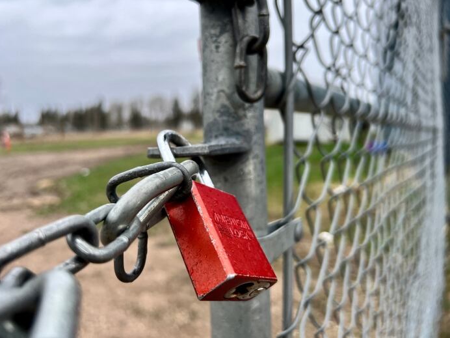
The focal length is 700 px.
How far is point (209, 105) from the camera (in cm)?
32.6
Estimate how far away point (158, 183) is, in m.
0.23
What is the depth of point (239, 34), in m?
0.31
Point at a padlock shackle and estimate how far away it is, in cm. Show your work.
Pixel: (170, 157)
Endpoints: (158, 133), (213, 183)
Span in the image = sqrt((213 - 158)^2 + (183 - 133)^2) = 74 px
True span: about 3.1 cm
Distance = focal length * true span / span in the image = 700 * 3.1 / 74 = 29.3 cm
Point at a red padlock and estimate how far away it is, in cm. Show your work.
Pixel: (216, 239)
Endpoints: (160, 133), (247, 298)
Span in the image = sqrt((247 - 160)^2 + (298 - 133)^2) = 187 px
True span: about 6.8 cm
Distance = focal length * true span / span in the image = 700 * 6.8 / 187 = 25.5 cm
